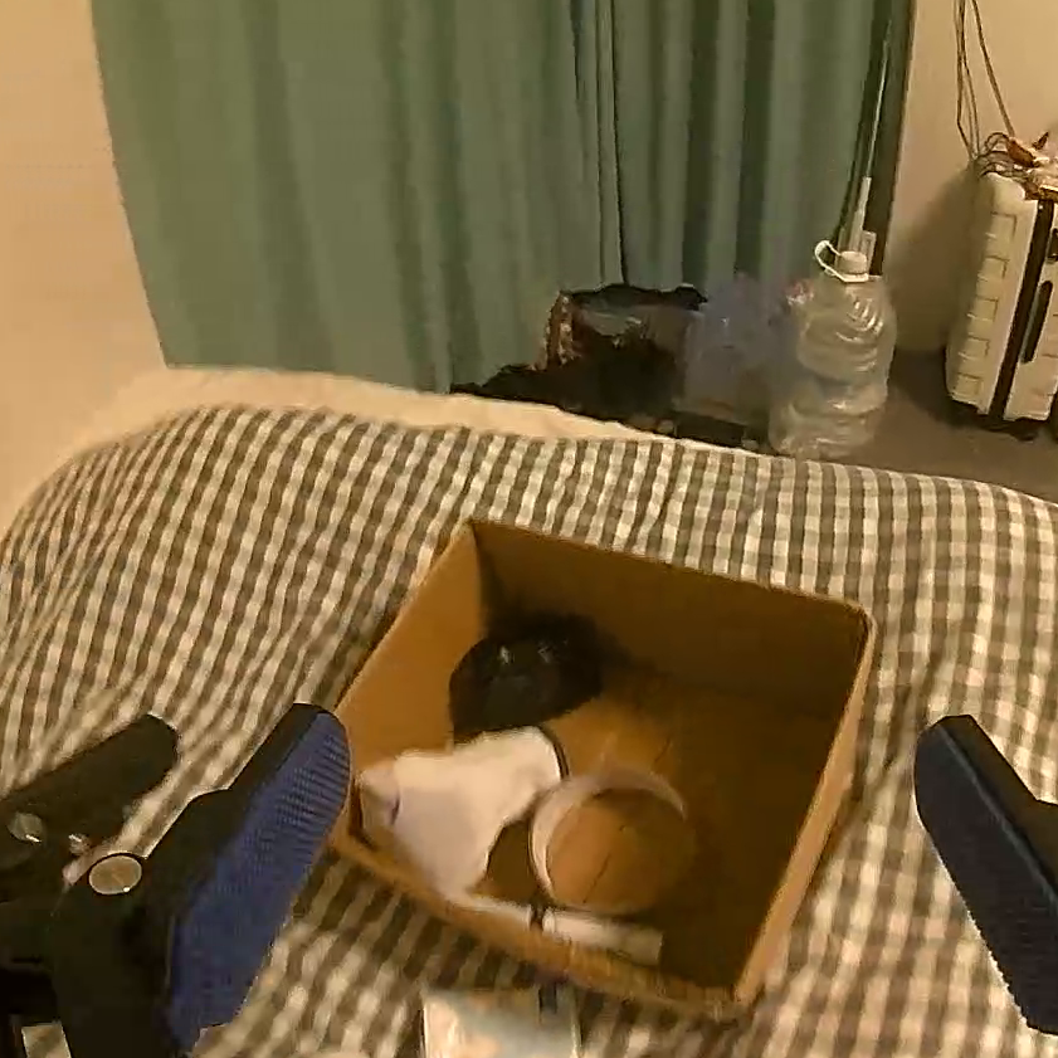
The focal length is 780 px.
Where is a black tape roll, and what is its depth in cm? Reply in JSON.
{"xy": [523, 669], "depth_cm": 41.2}
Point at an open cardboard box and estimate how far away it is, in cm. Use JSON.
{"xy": [823, 790], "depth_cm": 28.3}
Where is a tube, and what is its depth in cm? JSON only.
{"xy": [604, 927], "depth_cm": 33.2}
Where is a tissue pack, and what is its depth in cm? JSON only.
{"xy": [496, 1041], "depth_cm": 28.7}
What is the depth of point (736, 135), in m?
2.04
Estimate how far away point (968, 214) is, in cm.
191.0
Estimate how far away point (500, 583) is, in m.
0.44
